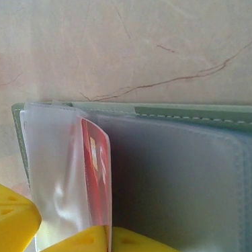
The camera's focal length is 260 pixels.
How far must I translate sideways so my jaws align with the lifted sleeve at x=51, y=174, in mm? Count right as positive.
-31
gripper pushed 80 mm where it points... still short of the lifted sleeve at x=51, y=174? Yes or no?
No.
